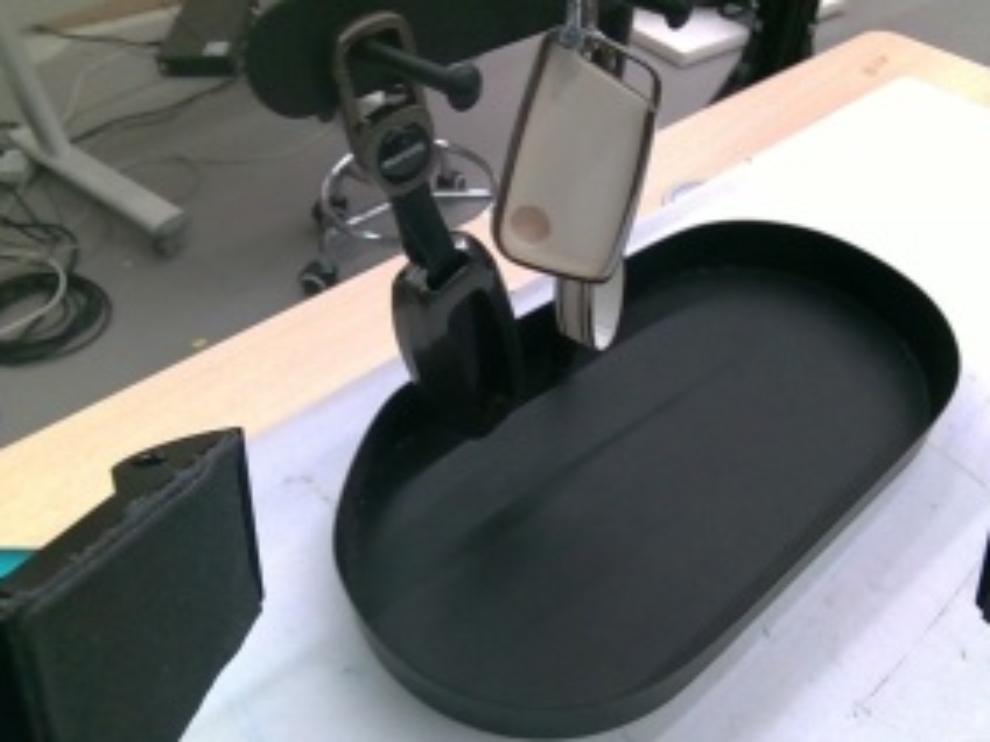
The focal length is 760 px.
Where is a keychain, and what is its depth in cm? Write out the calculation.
Location: (589, 103)
Edges: (508, 159), (642, 183)
Span in the image = √((642 − 508)² + (183 − 159)²) = 136 px
True span ≈ 4.0 cm
Distance from the camera = focal length × true span ÷ span in the image = 760 × 4.0 ÷ 136 = 22.4 cm
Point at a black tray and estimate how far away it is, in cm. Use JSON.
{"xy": [564, 551], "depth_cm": 29.2}
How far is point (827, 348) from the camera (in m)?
0.371
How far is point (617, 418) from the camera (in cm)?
33.6
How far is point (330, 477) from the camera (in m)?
0.314
